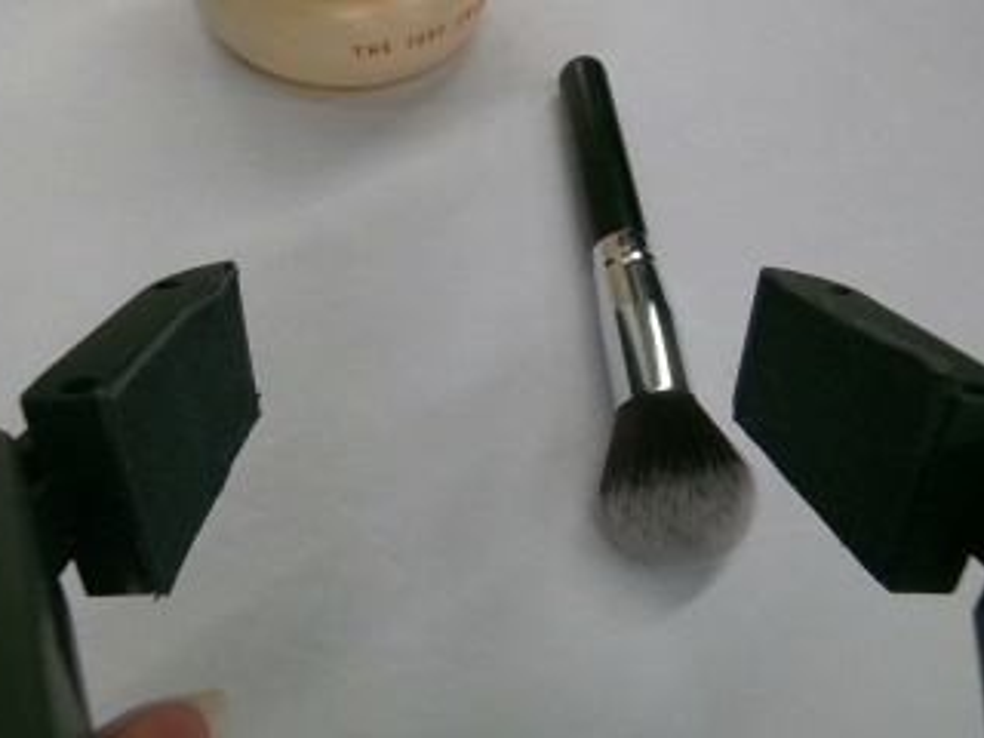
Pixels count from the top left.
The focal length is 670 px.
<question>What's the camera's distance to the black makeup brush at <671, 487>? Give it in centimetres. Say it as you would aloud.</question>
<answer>Fourteen centimetres</answer>
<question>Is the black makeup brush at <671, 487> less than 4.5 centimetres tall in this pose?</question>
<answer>Yes</answer>
